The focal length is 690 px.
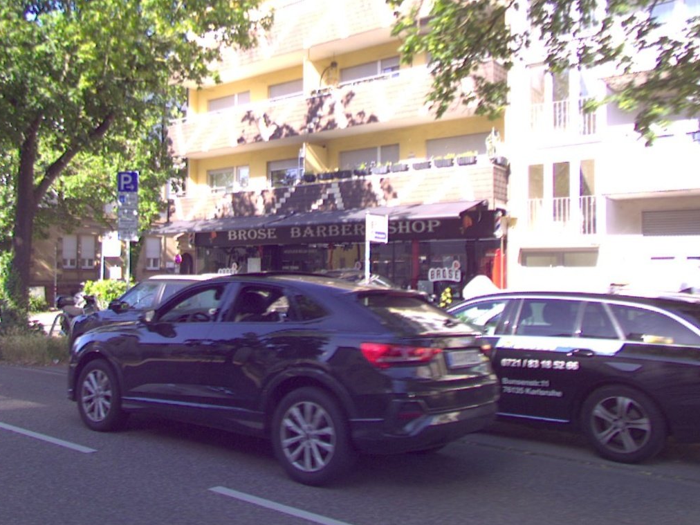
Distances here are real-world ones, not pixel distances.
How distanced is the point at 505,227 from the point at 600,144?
3.15 m

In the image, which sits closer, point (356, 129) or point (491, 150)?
point (491, 150)

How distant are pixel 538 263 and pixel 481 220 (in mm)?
1873

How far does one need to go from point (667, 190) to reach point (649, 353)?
40.0ft

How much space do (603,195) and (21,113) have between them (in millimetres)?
15891

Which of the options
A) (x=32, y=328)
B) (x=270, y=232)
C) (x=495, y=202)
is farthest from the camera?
(x=270, y=232)

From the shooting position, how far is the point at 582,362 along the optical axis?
6.40 meters

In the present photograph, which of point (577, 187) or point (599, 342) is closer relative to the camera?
point (599, 342)

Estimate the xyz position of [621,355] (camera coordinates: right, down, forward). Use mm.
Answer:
(2301, 774, 6189)

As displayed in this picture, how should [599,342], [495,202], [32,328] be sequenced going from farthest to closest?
[495,202] → [32,328] → [599,342]

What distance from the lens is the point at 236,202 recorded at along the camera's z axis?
941 inches

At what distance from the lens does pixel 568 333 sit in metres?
6.53

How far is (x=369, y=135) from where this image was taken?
22495mm

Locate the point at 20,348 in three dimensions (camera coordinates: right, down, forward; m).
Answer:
(-6.10, 1.54, 12.22)

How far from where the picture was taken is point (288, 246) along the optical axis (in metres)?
25.1

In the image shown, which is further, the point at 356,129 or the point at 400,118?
the point at 356,129

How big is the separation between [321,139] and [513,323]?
1911cm

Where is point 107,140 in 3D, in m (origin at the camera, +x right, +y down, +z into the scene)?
(-5.75, -2.83, 15.85)

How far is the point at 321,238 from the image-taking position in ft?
75.6

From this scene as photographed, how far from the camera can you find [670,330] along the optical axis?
20.2ft

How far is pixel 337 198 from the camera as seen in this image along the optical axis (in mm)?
21366

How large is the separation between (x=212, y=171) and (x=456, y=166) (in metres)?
11.5

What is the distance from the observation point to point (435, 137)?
21.2 meters
